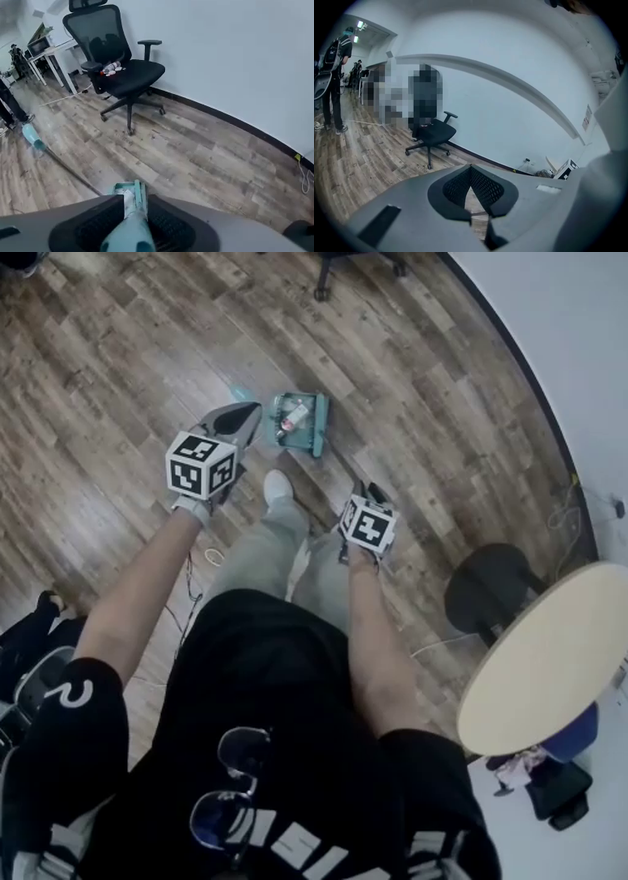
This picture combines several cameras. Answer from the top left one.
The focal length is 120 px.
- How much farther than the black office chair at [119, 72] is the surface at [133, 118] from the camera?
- approx. 24.2 cm
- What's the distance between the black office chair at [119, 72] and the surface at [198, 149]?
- approx. 92.9 cm
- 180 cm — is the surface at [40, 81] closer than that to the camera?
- no
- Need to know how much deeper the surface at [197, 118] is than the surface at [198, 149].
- approx. 23.7 cm
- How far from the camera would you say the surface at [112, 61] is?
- approx. 104.1 cm
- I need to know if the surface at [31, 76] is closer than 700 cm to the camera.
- yes
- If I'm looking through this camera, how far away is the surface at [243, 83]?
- approx. 85.4 cm
